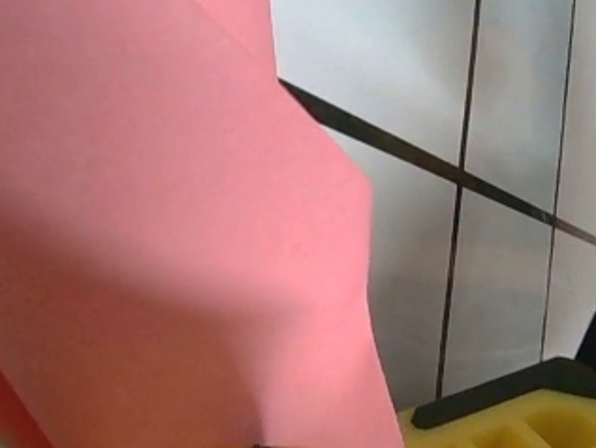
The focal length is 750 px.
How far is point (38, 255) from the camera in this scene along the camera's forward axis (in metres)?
0.072

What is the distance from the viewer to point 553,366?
0.468ft

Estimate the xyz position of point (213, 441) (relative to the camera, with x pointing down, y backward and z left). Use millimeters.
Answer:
(27, -93, 11)

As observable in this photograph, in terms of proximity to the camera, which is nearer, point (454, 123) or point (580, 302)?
point (454, 123)

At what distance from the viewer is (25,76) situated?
0.069 meters

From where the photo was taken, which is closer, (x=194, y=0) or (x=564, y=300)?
(x=194, y=0)

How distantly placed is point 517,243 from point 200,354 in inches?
6.20

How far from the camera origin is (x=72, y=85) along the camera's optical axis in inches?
2.91

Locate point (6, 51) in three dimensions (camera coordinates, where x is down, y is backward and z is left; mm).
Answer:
(-16, -68, 27)

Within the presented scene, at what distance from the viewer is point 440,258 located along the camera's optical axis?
17.3cm

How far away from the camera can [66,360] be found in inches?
3.04

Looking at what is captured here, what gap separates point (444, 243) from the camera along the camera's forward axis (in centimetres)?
17.5

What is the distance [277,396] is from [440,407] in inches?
1.81

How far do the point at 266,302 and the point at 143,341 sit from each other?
2.0 centimetres

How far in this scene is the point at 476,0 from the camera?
0.182 metres

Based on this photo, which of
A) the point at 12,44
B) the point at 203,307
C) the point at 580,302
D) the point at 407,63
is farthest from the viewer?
the point at 580,302

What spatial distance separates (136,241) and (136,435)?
23mm

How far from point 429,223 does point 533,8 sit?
0.316ft

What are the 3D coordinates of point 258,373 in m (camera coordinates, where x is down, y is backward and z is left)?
(0.019, -0.096, 0.005)

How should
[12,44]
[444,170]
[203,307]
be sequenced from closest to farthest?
[12,44], [203,307], [444,170]

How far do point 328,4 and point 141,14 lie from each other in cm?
4.7

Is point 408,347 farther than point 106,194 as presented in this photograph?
Yes

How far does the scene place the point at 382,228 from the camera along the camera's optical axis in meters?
0.144
